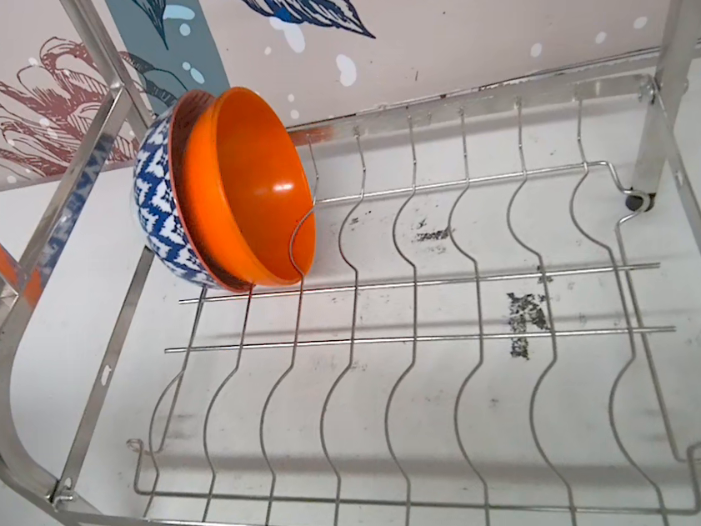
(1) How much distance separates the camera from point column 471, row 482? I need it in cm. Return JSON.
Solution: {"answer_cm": 31}
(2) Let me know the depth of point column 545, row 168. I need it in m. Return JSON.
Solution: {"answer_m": 0.45}
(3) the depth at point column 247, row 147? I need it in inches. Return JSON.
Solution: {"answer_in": 15}
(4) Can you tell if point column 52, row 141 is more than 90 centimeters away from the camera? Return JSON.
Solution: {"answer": false}
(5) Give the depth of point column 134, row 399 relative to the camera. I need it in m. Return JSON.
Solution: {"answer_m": 0.38}
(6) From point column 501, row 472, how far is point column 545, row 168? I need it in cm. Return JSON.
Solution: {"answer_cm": 23}
